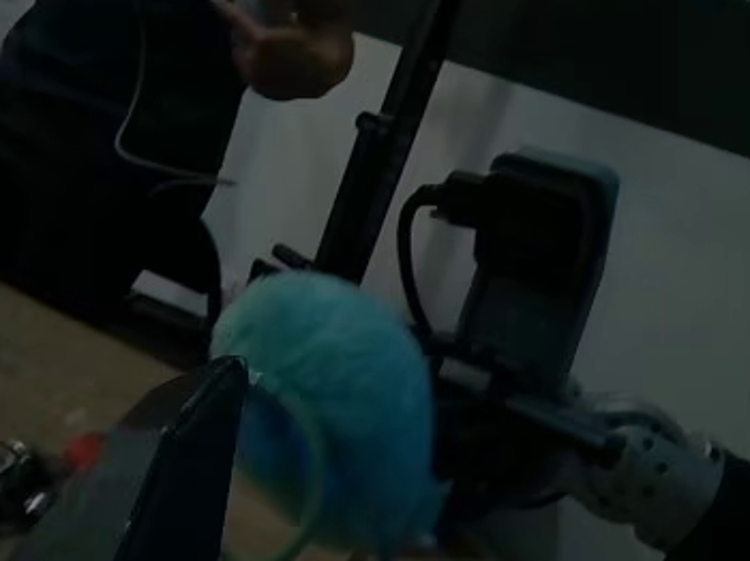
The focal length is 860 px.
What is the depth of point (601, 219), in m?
0.302
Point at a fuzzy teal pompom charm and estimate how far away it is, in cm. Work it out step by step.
Pixel: (335, 437)
Edge pixels: (320, 275), (336, 544)
Apparent size = sqrt((336 - 320)**2 + (544 - 275)**2) = 269 px
Physical size ~ 5.9 cm
Distance = focal length * physical size / apparent size = 860 * 5.9 / 269 = 18.9 cm
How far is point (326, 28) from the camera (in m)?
1.143
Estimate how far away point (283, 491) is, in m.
0.180
